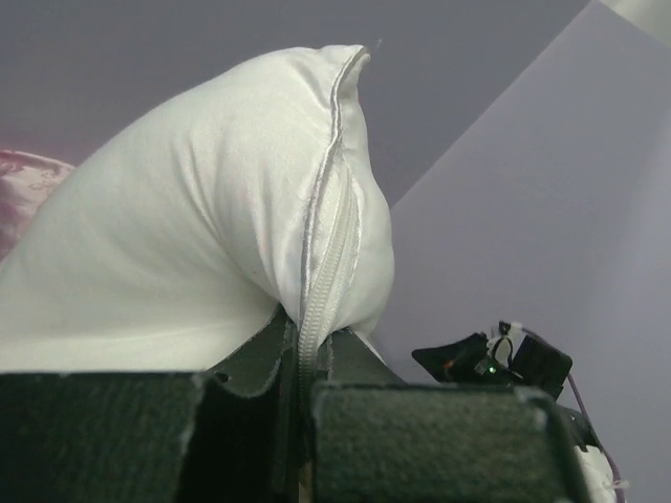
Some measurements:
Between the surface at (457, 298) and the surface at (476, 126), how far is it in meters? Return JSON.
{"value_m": 0.426}
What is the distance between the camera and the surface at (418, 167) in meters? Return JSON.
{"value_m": 1.068}
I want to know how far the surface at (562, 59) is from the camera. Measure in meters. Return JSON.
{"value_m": 0.875}
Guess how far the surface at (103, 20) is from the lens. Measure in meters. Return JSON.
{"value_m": 0.571}
